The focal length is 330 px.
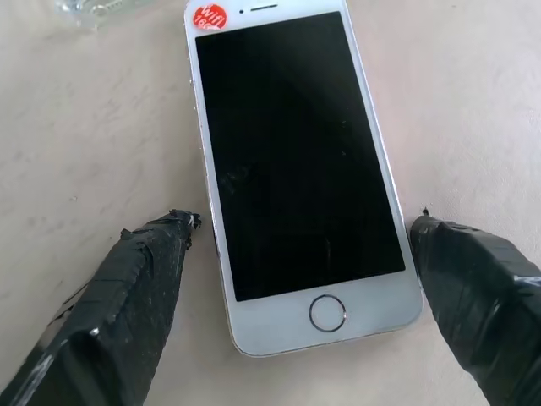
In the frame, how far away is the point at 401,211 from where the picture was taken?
3.83 inches

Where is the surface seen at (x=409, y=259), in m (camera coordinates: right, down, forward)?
(0.041, 0.016, 0.094)

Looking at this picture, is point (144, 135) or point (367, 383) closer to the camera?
point (367, 383)

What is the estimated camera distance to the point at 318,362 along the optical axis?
9.5 centimetres

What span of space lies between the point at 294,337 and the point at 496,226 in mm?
71

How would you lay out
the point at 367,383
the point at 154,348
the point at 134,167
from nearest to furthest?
the point at 154,348 < the point at 367,383 < the point at 134,167

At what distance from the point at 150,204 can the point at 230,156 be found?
0.104 ft

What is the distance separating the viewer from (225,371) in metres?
0.094

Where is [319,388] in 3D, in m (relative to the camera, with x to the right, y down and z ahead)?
(0.015, 0.052, 0.092)

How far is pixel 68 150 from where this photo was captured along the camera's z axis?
11.7 centimetres

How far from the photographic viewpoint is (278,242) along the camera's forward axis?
9.6 cm

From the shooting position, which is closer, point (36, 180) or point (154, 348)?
point (154, 348)

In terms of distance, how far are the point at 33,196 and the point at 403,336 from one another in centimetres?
12.7

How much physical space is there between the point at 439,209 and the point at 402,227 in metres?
0.018

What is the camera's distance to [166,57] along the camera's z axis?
12.3 centimetres

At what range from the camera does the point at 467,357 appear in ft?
0.228

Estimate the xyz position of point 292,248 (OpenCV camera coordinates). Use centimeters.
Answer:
(0.8, 1.3, 9.5)

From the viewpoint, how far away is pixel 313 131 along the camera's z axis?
0.103 metres

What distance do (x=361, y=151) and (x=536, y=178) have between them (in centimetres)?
5.7

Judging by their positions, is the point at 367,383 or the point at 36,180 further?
the point at 36,180

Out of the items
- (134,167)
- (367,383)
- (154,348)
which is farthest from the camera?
(134,167)

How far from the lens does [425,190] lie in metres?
0.106

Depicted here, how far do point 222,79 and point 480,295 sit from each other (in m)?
0.092
